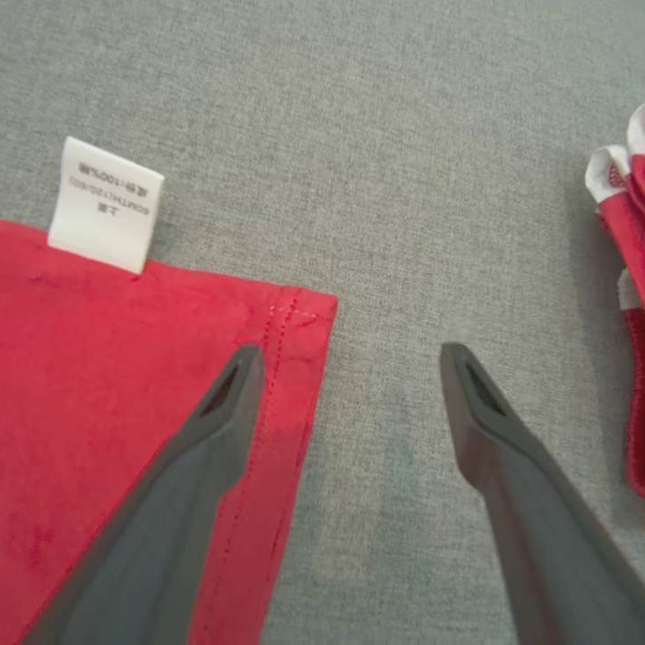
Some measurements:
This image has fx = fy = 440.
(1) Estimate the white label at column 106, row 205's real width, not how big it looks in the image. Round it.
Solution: 3 cm
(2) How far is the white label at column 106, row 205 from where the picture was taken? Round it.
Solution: 12 cm
